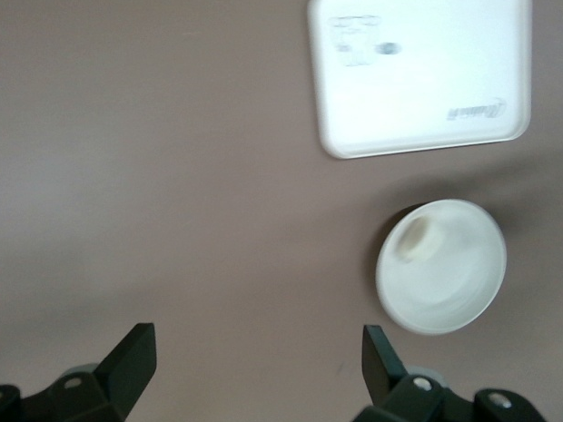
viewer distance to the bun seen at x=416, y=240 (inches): 20.5
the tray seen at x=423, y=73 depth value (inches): 19.2
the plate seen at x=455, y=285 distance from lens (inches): 21.2
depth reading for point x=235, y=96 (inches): 17.9
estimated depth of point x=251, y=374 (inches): 20.1
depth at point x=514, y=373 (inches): 22.9
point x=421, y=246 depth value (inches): 20.6
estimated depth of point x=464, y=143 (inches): 20.2
